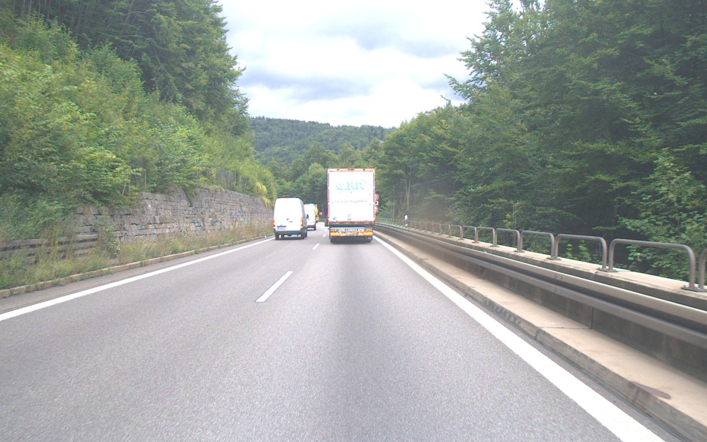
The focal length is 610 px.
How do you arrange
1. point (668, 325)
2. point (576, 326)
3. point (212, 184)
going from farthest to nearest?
point (212, 184), point (576, 326), point (668, 325)

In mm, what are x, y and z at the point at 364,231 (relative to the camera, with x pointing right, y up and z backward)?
(566, -533, -32509)

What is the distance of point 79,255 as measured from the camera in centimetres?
1523

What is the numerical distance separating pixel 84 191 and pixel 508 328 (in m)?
13.0

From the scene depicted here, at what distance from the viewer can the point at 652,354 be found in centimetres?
629

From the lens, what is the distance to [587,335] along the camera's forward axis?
7.28 m

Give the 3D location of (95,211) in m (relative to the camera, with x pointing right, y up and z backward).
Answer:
(-7.63, 0.28, -18.27)

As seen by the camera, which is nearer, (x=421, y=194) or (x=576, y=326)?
(x=576, y=326)

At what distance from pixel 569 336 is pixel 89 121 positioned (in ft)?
54.1

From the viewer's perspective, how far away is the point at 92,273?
14605mm

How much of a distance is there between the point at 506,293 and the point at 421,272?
587 centimetres

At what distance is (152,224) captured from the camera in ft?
76.0

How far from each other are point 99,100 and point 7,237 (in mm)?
11262

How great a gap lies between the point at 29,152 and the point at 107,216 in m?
4.55

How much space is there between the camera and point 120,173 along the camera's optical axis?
68.1ft

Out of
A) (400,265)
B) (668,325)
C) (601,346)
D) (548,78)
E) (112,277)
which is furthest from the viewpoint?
(548,78)

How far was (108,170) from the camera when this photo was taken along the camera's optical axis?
19061mm

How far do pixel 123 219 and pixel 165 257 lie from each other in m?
1.81

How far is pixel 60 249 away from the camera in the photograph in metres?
13.9

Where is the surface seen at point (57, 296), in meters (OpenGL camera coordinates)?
(-5.46, -1.33, -11.41)

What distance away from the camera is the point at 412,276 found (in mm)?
15815

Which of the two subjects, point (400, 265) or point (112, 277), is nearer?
point (112, 277)

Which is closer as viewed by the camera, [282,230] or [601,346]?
[601,346]
